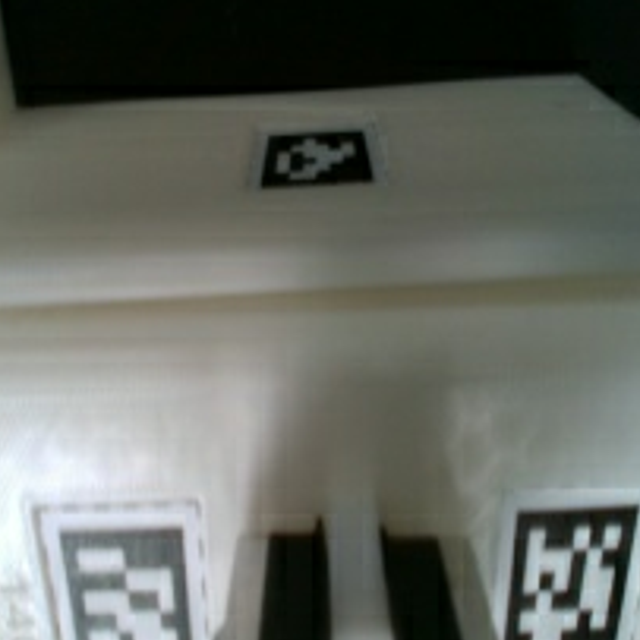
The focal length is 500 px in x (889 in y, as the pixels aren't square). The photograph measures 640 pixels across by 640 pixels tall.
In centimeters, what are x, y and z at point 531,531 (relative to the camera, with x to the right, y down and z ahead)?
(3.1, 1.7, 7.3)

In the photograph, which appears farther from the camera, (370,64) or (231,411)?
(370,64)

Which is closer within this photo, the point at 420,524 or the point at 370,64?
the point at 420,524

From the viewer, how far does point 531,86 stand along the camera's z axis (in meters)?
0.118

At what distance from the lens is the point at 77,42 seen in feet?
0.385

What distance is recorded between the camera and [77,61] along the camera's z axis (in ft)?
0.389

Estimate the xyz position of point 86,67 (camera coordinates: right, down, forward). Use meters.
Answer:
(-0.056, -0.034, 0.119)

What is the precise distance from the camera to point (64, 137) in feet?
0.294

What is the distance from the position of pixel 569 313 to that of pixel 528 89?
5.2 centimetres

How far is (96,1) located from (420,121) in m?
0.078

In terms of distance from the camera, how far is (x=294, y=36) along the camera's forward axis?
11.8 centimetres

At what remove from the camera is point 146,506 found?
70mm

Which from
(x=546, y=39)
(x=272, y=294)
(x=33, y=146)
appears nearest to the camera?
(x=272, y=294)

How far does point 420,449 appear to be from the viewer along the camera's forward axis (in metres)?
0.070

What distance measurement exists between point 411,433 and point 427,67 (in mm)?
68

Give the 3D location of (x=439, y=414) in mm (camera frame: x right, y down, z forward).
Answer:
(16, 7, 68)

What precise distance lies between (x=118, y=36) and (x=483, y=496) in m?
0.099

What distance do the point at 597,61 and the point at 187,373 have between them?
0.354 feet

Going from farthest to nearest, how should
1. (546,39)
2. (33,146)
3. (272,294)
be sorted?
(546,39), (33,146), (272,294)

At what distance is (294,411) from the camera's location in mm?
68

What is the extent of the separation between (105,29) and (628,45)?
0.124 m

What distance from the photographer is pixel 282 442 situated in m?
0.069
